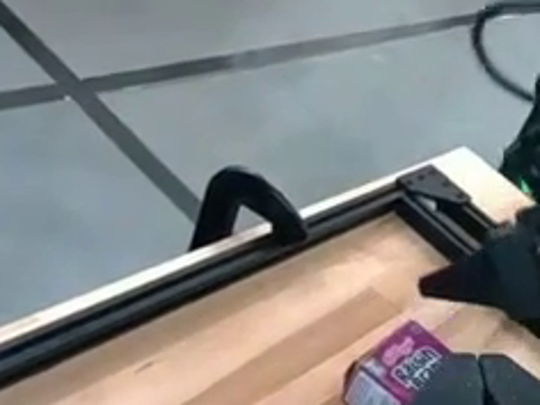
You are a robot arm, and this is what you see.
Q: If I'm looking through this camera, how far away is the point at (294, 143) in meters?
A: 2.35
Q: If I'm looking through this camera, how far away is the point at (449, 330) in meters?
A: 0.63
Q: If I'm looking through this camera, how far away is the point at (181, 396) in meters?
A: 0.52
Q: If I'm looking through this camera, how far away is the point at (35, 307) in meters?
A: 1.64
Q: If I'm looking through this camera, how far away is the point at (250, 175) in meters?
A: 0.64
